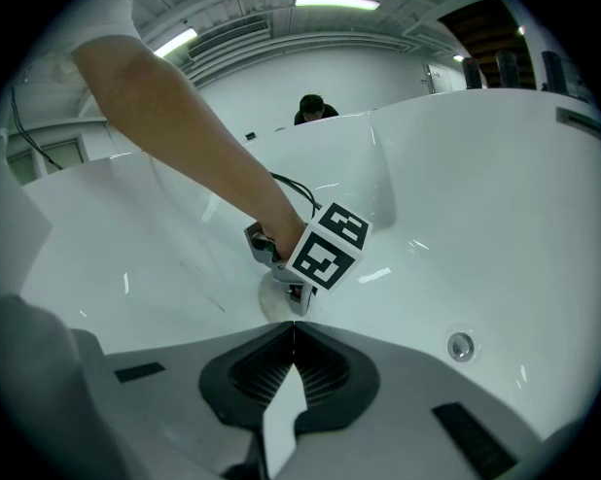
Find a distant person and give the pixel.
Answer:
(314, 107)

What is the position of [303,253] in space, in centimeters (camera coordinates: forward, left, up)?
(15.7, -0.4, -1.4)

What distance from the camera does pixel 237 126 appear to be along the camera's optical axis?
87.96 inches

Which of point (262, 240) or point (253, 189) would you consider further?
point (262, 240)

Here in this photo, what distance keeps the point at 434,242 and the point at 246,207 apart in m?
0.489

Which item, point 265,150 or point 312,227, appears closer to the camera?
point 312,227

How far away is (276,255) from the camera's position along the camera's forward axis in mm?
204

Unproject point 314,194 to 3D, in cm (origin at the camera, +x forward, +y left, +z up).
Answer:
(58.5, -5.7, 18.3)

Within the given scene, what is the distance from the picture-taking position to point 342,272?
149 mm

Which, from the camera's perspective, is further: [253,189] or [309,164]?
[309,164]

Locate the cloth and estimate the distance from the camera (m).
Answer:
(276, 301), 0.242 m

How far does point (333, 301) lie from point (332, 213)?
277 millimetres

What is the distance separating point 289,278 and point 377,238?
42.1cm

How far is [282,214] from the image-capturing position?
0.600ft

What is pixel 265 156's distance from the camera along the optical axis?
1.812 ft

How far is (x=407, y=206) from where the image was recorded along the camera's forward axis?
44.2cm

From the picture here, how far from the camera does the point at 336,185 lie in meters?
0.576

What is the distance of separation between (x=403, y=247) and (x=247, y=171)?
1.594 ft

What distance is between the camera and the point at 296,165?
0.563 metres
